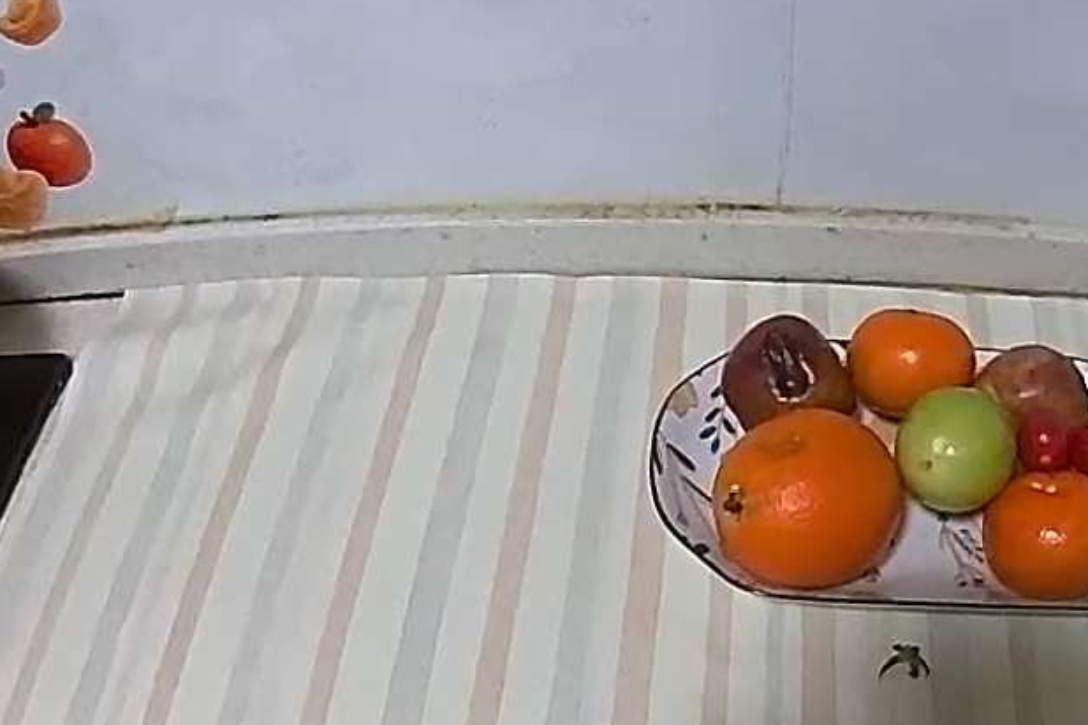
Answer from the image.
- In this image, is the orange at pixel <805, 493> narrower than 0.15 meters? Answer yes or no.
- Yes.
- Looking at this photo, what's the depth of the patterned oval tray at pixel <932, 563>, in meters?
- It's roughly 0.481 meters from the lens.
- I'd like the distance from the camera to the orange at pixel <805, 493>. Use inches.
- Its depth is about 16.8 inches.
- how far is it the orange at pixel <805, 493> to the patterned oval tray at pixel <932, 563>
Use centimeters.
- 9.1 centimeters
